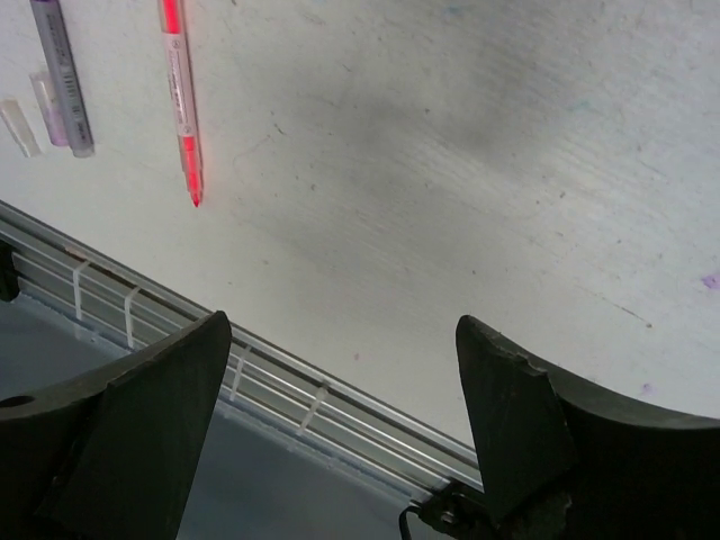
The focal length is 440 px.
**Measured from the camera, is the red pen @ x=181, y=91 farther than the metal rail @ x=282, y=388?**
nope

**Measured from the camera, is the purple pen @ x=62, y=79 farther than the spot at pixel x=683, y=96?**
yep

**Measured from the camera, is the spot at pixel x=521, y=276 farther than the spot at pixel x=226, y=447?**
nope

